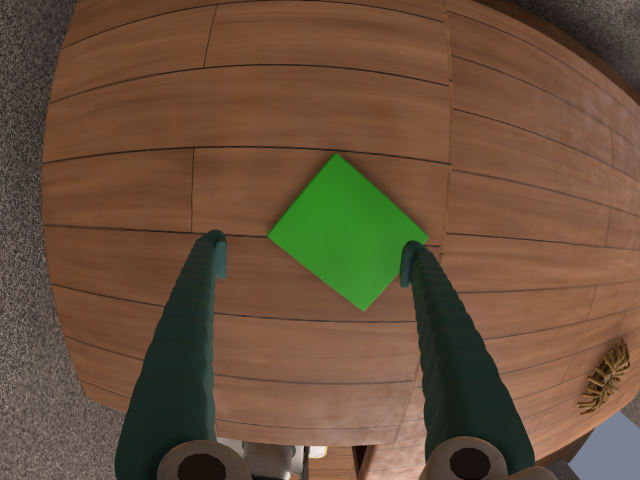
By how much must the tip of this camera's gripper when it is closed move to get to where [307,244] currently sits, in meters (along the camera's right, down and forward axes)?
(-0.009, -0.012, 0.030)

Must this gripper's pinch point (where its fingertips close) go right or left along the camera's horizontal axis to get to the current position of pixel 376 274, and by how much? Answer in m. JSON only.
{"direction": "right", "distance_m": 0.077}

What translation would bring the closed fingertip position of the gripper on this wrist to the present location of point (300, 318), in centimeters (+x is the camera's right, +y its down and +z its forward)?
(-2.0, 8.7, 5.6)

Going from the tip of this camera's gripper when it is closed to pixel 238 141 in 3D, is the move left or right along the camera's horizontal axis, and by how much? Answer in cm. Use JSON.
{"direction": "left", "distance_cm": 9.3}

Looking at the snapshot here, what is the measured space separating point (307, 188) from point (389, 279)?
0.15 meters

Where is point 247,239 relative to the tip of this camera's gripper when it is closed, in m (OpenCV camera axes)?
(-0.084, -0.018, 0.035)

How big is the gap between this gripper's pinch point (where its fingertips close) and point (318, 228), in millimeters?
41

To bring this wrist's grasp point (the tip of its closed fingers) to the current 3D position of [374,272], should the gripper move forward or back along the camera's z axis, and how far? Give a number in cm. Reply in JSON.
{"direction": "forward", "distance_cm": 3.9}

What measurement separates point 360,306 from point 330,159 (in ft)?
0.62

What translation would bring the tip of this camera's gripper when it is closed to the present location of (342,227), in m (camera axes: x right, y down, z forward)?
(0.033, -0.032, 0.028)

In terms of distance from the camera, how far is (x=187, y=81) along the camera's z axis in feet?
0.97

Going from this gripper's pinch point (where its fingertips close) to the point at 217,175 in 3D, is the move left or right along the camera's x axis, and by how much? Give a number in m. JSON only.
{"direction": "left", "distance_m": 0.121}

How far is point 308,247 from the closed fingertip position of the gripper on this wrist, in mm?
33

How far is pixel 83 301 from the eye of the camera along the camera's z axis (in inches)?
13.65

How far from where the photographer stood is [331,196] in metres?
0.32

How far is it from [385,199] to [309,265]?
12.2 centimetres

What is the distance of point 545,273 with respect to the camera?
1.551ft

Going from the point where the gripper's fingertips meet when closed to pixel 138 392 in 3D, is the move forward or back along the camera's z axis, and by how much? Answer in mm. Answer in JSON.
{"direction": "back", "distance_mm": 246}

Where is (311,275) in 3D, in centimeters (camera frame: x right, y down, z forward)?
(-1.1, 4.5, 34.8)

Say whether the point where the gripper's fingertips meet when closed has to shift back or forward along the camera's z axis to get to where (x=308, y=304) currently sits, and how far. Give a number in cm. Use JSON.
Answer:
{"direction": "forward", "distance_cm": 5.3}
